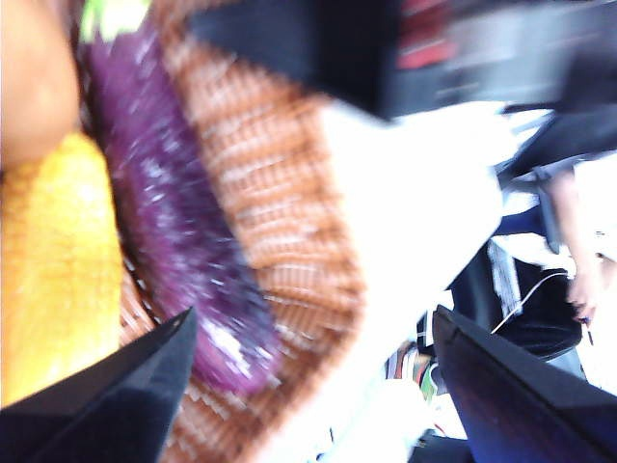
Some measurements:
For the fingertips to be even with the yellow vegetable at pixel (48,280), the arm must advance 3.9 centimeters.
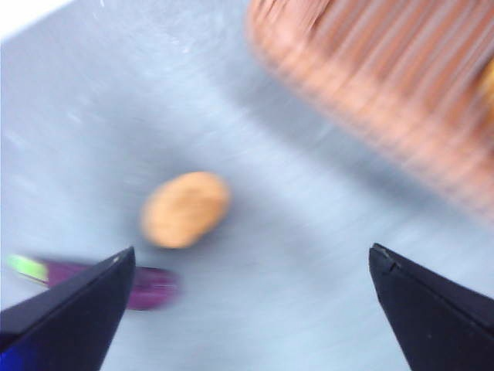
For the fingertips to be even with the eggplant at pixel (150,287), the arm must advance 16.4 centimeters.
